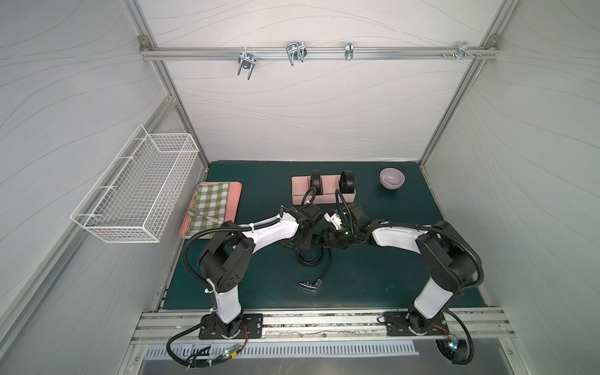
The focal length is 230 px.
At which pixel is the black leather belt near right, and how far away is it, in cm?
(315, 182), 98.5 cm
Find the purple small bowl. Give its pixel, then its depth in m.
(390, 178), 1.138 m
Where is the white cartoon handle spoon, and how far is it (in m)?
(193, 212), 1.001 m
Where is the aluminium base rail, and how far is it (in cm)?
(162, 326), 76.1 cm
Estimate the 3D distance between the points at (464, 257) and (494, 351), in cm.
49.1
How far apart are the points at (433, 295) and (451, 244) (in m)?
0.149
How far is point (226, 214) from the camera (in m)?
1.026
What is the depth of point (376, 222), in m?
0.716
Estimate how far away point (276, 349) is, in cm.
71.5
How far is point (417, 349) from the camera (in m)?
0.717
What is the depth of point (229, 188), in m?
1.120
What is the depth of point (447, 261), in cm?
48.1
